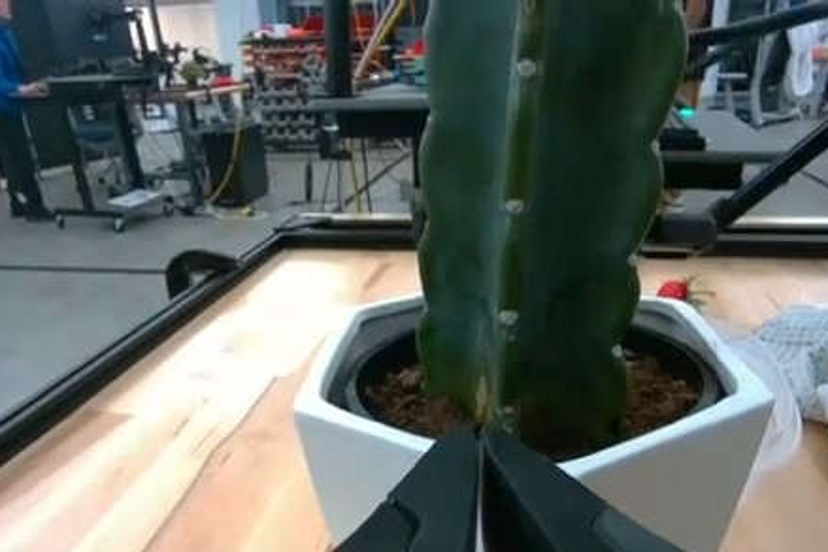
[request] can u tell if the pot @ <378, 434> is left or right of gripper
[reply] left
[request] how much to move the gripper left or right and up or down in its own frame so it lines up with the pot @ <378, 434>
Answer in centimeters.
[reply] left: 2.1 centimetres, down: 2.1 centimetres
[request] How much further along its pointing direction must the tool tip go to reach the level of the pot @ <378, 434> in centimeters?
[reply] roughly 4.6 centimetres
